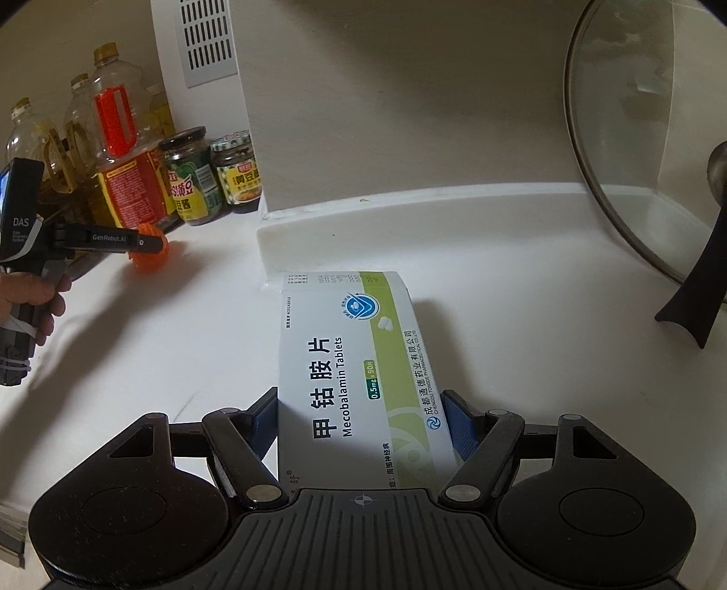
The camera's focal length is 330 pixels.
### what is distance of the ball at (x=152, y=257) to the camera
It's roughly 32.2 centimetres from the lens.

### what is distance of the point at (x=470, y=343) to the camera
It's roughly 22.0 centimetres from the lens.

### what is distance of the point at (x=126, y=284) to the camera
It's roughly 32.8 centimetres from the lens.

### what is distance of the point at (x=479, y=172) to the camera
It's roughly 26.5 centimetres from the lens.

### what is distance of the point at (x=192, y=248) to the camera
It's roughly 36.5 centimetres from the lens.

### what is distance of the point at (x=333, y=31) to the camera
It's roughly 17.5 centimetres from the lens.

